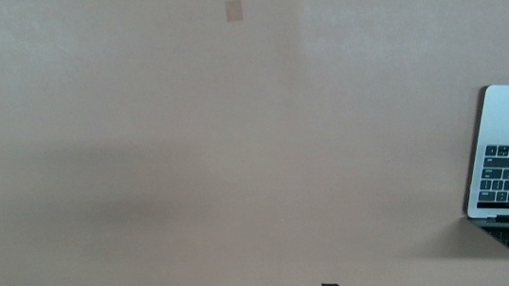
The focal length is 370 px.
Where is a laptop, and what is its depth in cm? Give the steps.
Pixel: (502, 191)
Edges: (501, 85), (501, 241)
Apparent span = 241 - 85 = 156 px
Real span ≈ 23.1 cm
Depth = focal length * real span / apparent span = 370 * 23.1 / 156 = 54.8 cm
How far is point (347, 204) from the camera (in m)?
0.58
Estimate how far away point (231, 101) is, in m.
0.56
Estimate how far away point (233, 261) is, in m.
0.61
